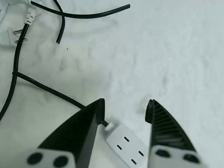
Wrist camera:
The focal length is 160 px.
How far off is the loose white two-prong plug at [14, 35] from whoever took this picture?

Its depth is about 19.6 cm.

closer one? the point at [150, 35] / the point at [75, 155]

The nearer one is the point at [75, 155].

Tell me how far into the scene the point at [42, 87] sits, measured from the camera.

Its depth is about 19.3 cm.

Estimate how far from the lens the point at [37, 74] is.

20.1 cm.

